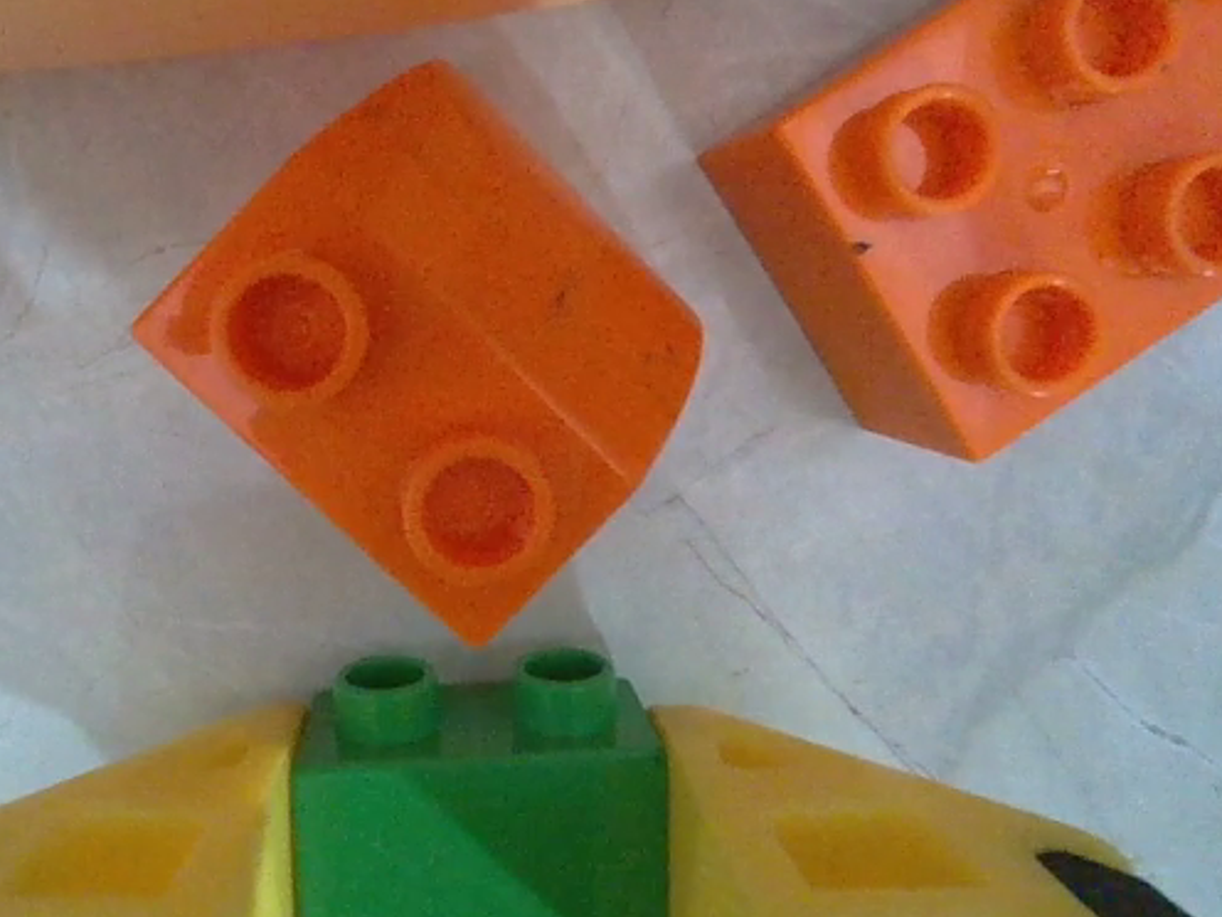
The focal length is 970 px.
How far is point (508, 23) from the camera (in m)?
0.09
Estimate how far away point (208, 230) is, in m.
0.09
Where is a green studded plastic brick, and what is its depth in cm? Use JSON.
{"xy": [479, 822], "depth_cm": 7.8}
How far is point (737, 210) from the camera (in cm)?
8.9
